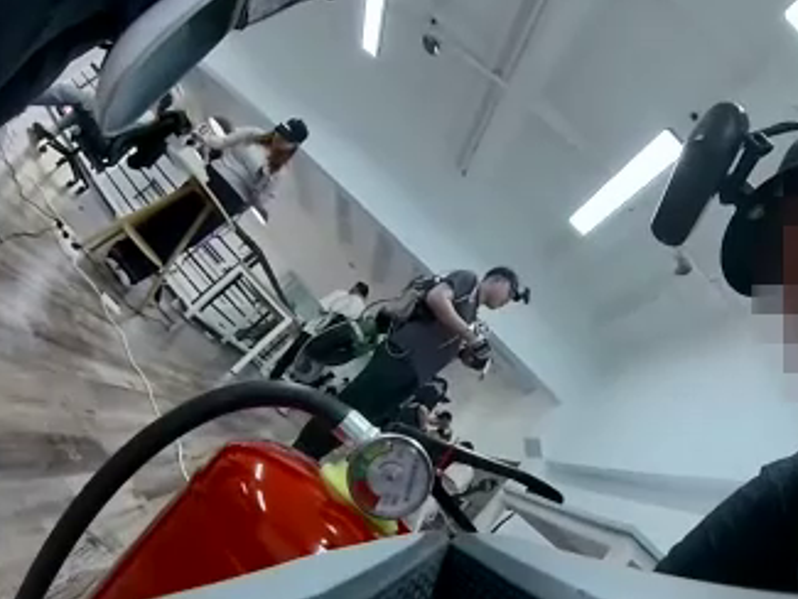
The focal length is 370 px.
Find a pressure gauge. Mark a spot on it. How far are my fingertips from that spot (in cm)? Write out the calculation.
Where the fingertips would meet: at (469, 523), depth ~ 11.0 cm
Pressure gauge: at (391, 470), depth ~ 15.5 cm
Ahead = object depth - fingertip depth = 15.5 - 11.0 = 4.5 cm
Right of the fingertips ~ -3.0 cm
Down from the fingertips ~ -0.3 cm
Distance = sqrt(ahead**2 + right**2 + down**2) = sqrt(4.5**2 + (-3.0)**2 + (-0.3)**2) = 5.4 cm
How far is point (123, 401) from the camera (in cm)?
86.2
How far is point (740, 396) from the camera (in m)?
2.02
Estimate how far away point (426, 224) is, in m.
3.86
